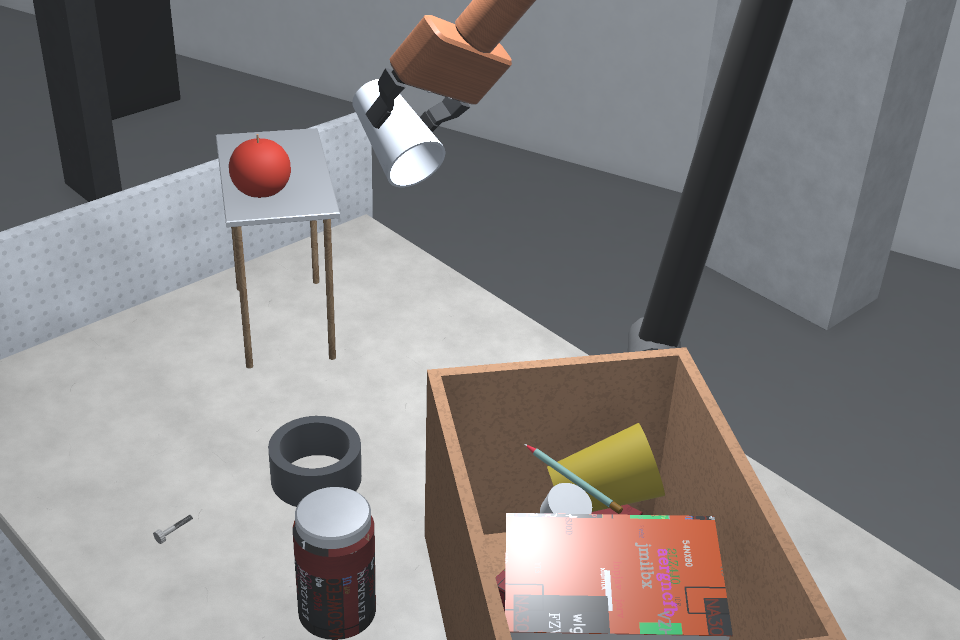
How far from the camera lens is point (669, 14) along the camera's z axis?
3371 mm

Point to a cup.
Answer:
[616, 469]

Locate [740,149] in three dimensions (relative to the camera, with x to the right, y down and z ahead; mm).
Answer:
(260, -170, 1233)

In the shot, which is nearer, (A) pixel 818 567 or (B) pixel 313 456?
(A) pixel 818 567

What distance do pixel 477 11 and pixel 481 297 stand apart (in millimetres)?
559

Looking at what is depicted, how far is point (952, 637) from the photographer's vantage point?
3.996 feet

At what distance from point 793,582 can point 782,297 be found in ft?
7.31

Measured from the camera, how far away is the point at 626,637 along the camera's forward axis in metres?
1.02

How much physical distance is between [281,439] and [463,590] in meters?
0.37

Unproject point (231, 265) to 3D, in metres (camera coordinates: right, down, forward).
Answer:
(-0.345, -0.076, 1.717)

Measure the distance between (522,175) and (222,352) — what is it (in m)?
2.22

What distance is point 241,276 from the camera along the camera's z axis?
57.25 inches

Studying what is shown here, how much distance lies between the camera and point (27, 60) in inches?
166.53

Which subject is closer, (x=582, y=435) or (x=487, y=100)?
(x=582, y=435)

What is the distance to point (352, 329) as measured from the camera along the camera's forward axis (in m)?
1.61

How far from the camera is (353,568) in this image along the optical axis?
1.13 metres

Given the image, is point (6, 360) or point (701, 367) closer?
point (6, 360)

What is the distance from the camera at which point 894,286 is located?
3253 mm
